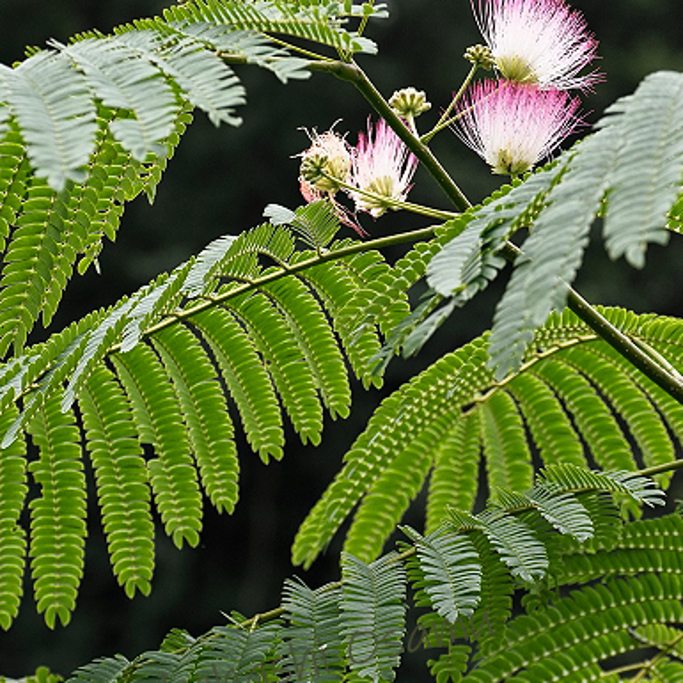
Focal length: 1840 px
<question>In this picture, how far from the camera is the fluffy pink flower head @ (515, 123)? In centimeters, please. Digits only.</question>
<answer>60.8</answer>
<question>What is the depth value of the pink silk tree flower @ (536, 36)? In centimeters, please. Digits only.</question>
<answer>62.7</answer>
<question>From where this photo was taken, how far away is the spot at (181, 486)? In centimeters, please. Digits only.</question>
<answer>63.9</answer>
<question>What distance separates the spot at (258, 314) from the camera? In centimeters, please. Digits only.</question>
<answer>63.8</answer>
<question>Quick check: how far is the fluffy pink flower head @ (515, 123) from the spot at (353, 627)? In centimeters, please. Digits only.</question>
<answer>17.1</answer>
